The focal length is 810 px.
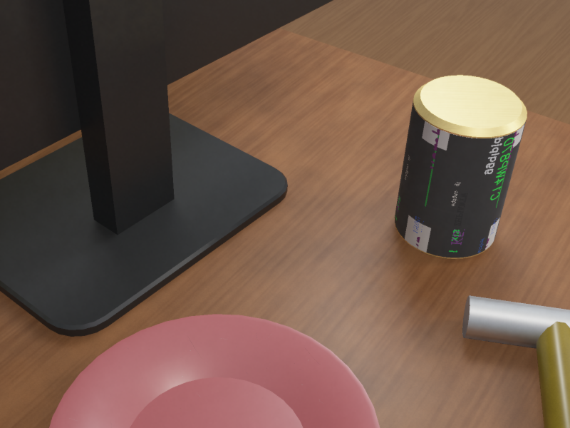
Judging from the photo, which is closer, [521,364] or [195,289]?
[521,364]

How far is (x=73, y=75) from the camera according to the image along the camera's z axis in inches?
19.79

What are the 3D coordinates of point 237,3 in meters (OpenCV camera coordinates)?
(-0.035, -0.156, 0.601)

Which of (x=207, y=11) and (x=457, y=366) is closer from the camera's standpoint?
(x=457, y=366)

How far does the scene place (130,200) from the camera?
0.559m

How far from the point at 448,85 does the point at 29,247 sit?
304 millimetres

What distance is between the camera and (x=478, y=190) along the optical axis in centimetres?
53.0

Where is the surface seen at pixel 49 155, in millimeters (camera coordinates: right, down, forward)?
(-185, -46, 635)

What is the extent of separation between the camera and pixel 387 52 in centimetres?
209.6

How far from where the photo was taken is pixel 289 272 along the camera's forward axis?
0.556 metres

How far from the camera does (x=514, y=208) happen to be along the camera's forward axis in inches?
24.45

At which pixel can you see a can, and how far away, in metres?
(458, 165), 0.518 metres

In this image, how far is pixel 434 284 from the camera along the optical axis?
1.813 feet

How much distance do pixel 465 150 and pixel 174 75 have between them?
213mm

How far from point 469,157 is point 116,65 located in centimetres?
22.7

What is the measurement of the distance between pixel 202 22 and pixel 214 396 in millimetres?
267

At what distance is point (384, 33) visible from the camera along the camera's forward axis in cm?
218.1

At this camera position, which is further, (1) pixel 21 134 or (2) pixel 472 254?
(2) pixel 472 254
